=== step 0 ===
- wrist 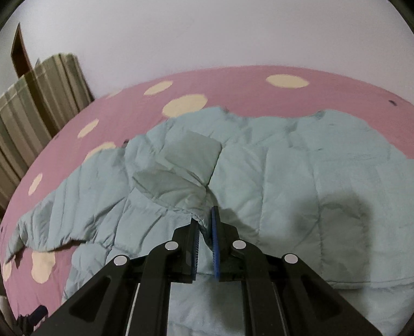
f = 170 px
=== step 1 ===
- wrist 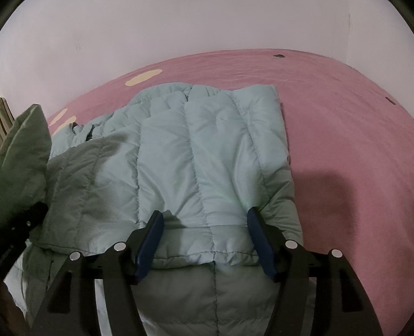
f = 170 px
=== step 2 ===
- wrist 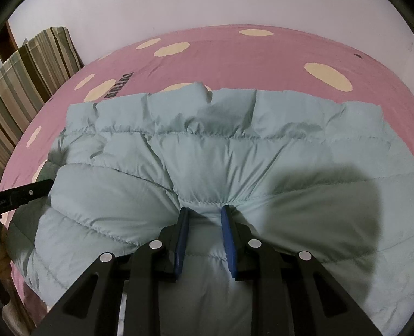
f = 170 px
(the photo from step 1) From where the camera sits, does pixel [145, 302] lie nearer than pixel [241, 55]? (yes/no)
Yes

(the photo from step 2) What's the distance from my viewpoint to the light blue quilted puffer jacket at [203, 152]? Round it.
13 cm

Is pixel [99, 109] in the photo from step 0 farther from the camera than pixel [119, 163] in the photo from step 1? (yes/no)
Yes

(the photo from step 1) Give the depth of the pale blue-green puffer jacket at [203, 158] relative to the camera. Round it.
13 cm

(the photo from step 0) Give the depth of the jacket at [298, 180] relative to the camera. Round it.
14 cm

